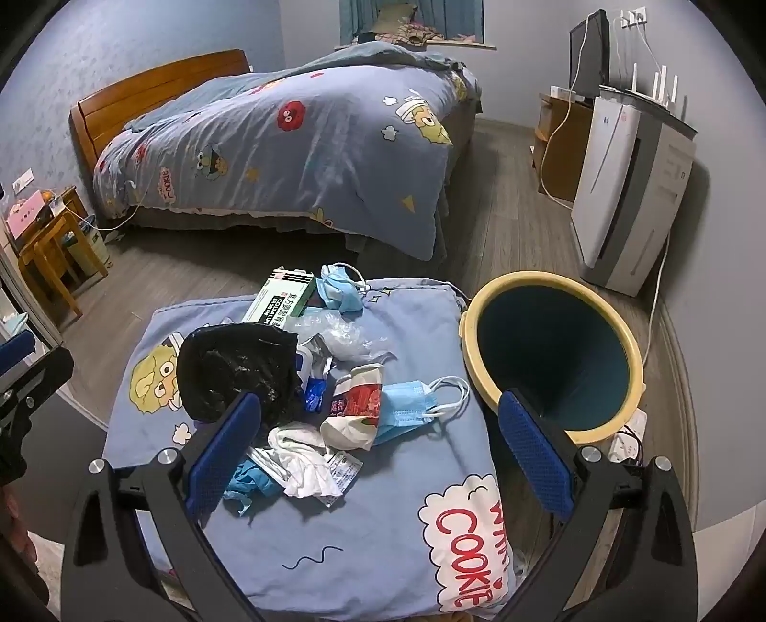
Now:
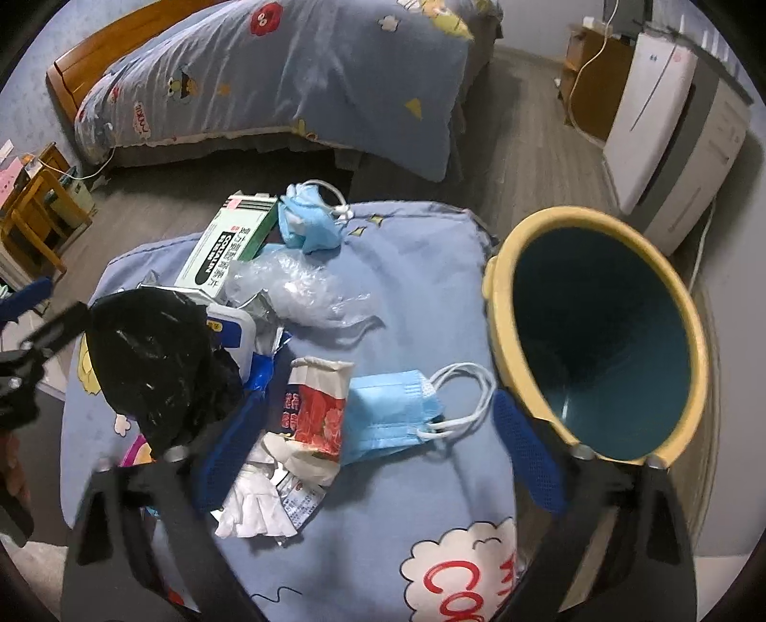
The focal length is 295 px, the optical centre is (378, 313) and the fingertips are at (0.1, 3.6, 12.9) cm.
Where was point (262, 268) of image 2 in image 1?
[314, 321]
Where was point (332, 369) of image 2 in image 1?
[375, 367]
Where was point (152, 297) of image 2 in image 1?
[248, 329]
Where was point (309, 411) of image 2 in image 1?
[356, 400]
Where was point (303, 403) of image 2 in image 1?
[349, 400]
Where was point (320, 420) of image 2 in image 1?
[365, 401]
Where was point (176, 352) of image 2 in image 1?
[265, 367]
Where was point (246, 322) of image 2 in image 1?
[307, 354]
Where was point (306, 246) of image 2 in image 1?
[341, 308]
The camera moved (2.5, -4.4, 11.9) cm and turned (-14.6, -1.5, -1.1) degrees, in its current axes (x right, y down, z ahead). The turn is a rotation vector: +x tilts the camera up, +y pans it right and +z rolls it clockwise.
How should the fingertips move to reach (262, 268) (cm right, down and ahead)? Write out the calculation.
Same point in image 1: (314, 321)
Lens distortion: too large to triangulate
Depth ≈ 21.7 cm
Right of the camera ≈ -9.2 cm
Down from the camera ≈ -3.5 cm
From the fingertips = (right, down, depth) - fingertips = (-9.2, -3.5, 21.7) - (0.1, 3.6, 12.9) = (-9.3, -7.1, 8.8) cm
Would the fingertips close on that exact spot? no
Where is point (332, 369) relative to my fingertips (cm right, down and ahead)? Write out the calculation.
Same point in image 1: (375, 367)
Lens distortion: small
Without the rotation = (375, 367) rotated by (14.6, 1.5, 1.1) degrees = (382, 291)
Disparity in y = 291 - 369 = -78 px
Pixels from centre = 291 - 313 = -22 px
Depth = (focal length * move down - pixels from centre * move ahead) / disparity = (295 * (-4.4) - (-22) * 11.9) / (-78) = (-1298 - (-261.8)) / (-78) = -1036.2 / (-78) = 13.3 cm
Right of the camera = (x - centre x) * depth / focal length = (332 - 378) * 13.3 / 295 = -2.1 cm
Down from the camera = (y - centre y) * depth / focal length = (369 - 313) * 13.3 / 295 = 2.5 cm
From the fingertips = (right, down, depth) - fingertips = (-2.1, 2.5, 13.3) - (0.1, 3.6, 12.9) = (-2.2, -1.1, 0.4) cm
Would the fingertips close on that exact spot? maybe
